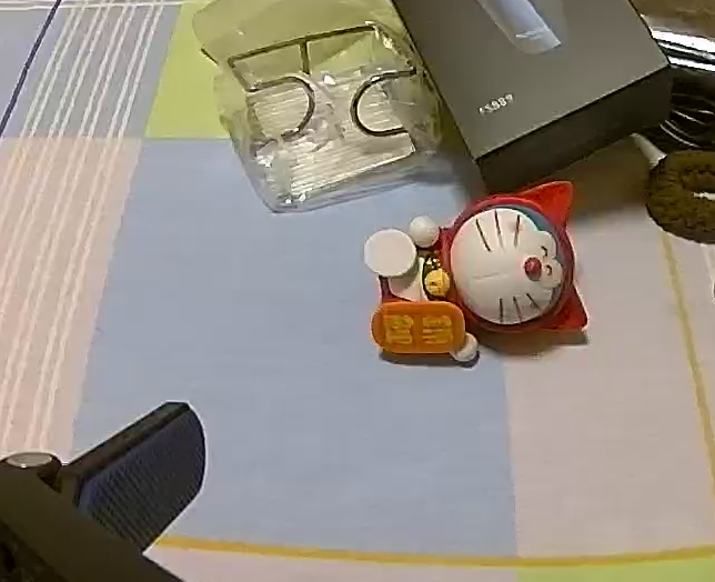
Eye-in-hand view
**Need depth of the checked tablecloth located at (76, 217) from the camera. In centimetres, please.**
It's about 32.5 centimetres away.

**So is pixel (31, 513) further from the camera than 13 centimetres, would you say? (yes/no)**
No.

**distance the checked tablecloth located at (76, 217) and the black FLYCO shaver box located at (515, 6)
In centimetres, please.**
I'd say 19.2 centimetres.

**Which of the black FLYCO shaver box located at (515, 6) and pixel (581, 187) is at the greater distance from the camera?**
Pixel (581, 187) sits farther back.

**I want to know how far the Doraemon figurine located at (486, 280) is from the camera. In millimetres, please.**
I'd say 262 millimetres.

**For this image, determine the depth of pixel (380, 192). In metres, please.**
The depth is 0.330 metres.

